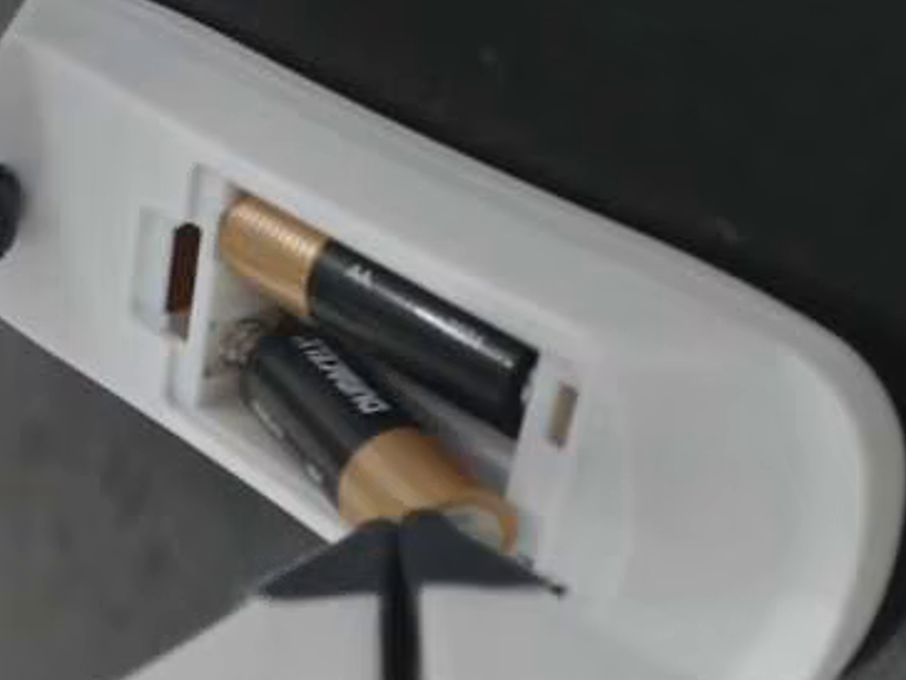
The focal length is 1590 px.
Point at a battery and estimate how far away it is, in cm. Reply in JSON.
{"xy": [314, 394], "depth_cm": 18.5}
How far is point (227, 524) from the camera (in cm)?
24.5
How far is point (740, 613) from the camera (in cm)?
16.1
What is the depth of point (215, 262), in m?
0.195
